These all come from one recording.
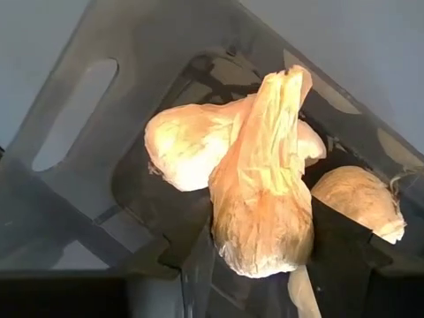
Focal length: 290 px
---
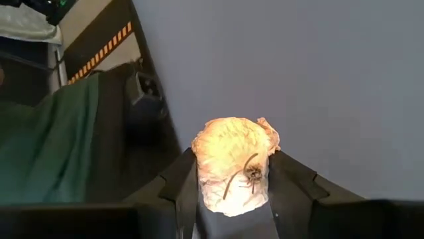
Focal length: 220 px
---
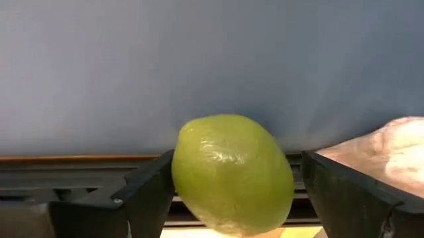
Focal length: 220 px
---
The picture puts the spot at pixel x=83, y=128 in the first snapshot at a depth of 196 millimetres.
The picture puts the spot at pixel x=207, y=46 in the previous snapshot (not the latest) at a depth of 344 millimetres.
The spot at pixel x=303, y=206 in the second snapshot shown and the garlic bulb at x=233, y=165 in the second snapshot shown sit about 34 millimetres from each other.
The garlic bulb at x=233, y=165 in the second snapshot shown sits 95 millimetres from the camera.
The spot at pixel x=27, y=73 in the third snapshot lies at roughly 92 millimetres from the camera.
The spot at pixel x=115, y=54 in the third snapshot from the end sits 180 millimetres from the camera.
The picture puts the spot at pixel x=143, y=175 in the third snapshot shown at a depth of 76 millimetres.
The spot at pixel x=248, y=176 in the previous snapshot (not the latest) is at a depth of 96 millimetres.
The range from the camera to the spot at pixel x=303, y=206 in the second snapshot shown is 69 millimetres.
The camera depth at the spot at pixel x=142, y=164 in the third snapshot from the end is 192 millimetres.
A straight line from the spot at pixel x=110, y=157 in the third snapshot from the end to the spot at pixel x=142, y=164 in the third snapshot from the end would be 23 millimetres long.
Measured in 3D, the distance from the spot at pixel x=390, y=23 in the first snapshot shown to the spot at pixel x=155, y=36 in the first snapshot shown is 130 millimetres.
